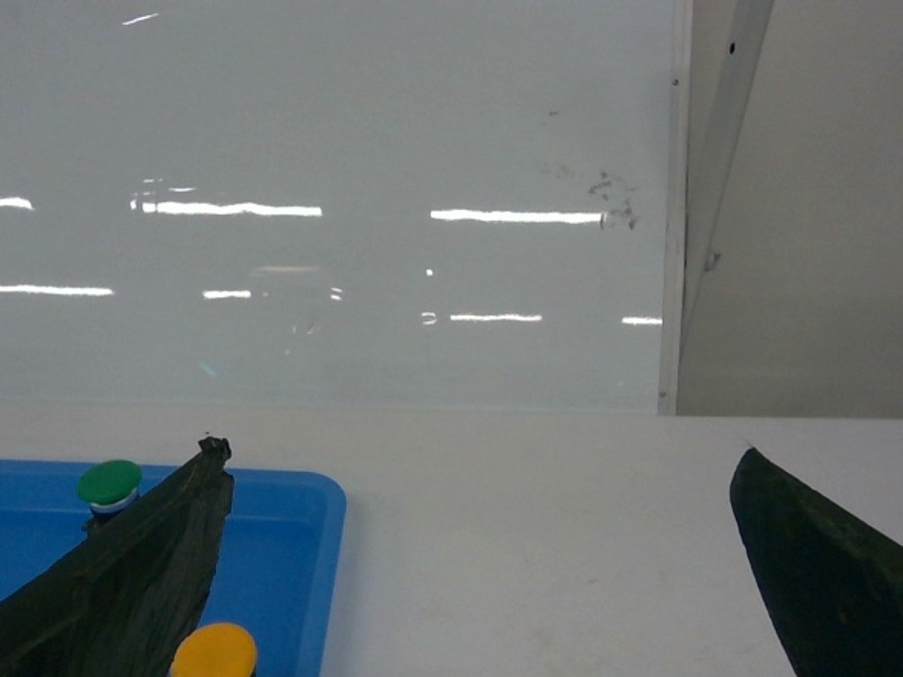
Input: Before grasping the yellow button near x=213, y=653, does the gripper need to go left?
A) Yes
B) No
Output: A)
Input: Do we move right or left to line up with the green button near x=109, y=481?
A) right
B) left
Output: B)
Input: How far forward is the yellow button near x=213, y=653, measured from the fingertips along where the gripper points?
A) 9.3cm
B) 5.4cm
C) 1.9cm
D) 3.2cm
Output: A)
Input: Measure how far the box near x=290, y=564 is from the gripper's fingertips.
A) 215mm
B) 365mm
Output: B)
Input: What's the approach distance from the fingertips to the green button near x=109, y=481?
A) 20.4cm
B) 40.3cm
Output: A)
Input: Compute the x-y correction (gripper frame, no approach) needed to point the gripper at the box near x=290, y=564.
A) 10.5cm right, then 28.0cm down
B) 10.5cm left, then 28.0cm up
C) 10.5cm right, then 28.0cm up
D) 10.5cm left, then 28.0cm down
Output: D)
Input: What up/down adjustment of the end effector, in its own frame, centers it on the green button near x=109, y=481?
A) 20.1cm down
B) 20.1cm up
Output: A)
